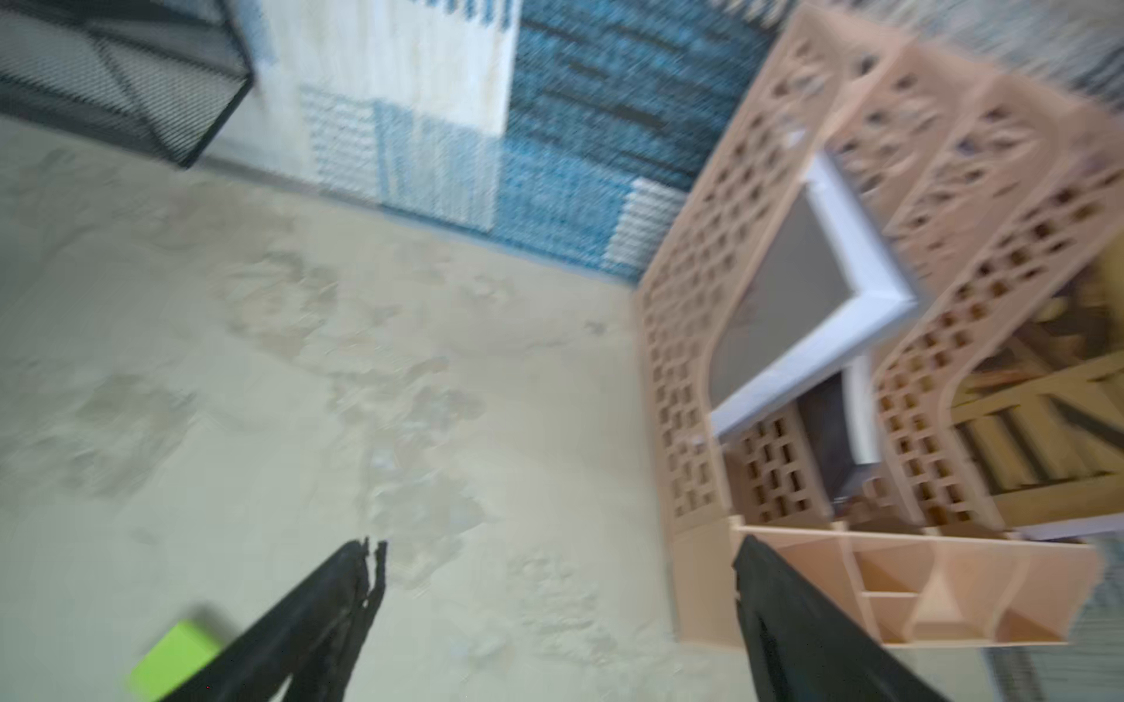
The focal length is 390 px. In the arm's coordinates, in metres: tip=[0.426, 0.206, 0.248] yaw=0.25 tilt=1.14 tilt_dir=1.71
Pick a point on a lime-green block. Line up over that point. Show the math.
Lime-green block: at (185, 649)
Spot straight below the gripper: (474, 642)
Gap right in the picture ≈ -0.166 m
Gap up in the picture ≈ -0.008 m
Picture right, in the arm's axes = (cos(yaw), sin(yaw)) = (cos(0.25), sin(0.25)) = (0.969, 0.247)
Picture up, in the arm's axes = (-sin(yaw), cos(yaw)) = (-0.247, 0.969)
Move = gap right × picture right + gap up × picture up = -0.166 × (0.969, 0.247) + (-0.008) × (-0.247, 0.969) = (-0.159, -0.049) m
Goal = tip + move = (0.426, 0.206) + (-0.159, -0.049) = (0.267, 0.157) m
Distance to move = √((-0.159)² + (-0.049)²) = 0.166 m
Already lined up (within 0.02 m)? 0.166 ≥ 0.02, so no
